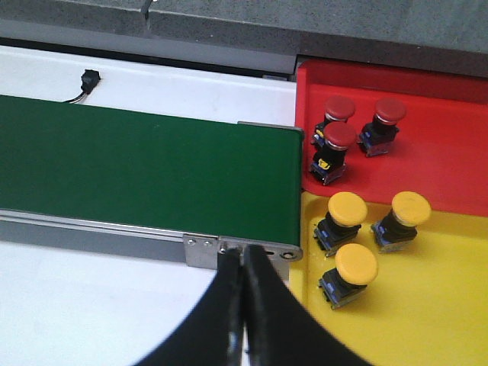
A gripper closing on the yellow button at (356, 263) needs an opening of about four centimetres.
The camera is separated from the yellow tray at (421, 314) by thirty-eight centimetres.
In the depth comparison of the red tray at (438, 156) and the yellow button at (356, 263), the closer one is the yellow button.
